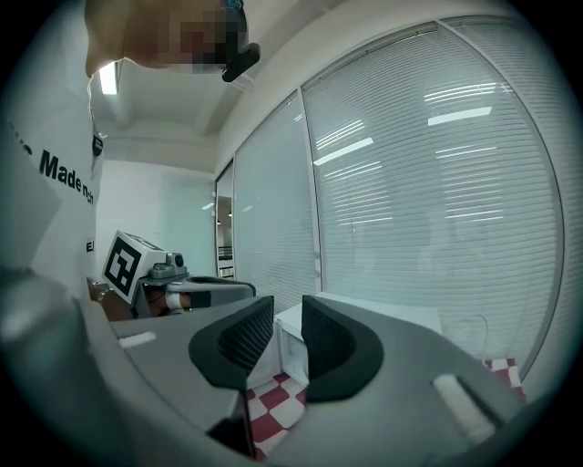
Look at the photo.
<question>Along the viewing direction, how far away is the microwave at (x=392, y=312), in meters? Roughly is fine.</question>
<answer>Close to 0.36 m.</answer>
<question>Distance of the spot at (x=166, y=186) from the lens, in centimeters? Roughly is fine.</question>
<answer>Maybe 179 cm.</answer>
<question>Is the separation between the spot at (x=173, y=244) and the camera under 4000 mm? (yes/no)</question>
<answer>Yes</answer>
